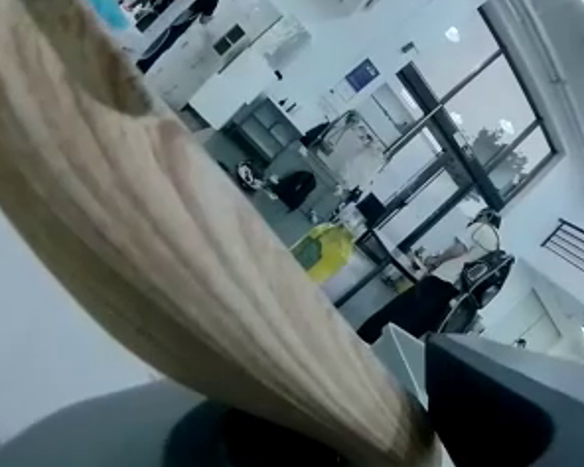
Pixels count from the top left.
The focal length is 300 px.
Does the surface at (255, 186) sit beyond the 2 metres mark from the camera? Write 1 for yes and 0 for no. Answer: 1
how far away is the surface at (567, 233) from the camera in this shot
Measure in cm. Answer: 437.5 centimetres
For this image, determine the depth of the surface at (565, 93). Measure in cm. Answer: 329.4 centimetres
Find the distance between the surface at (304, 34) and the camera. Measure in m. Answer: 3.305 metres
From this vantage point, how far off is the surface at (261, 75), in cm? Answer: 325.3 centimetres
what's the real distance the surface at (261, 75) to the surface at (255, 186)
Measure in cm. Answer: 138.5 centimetres
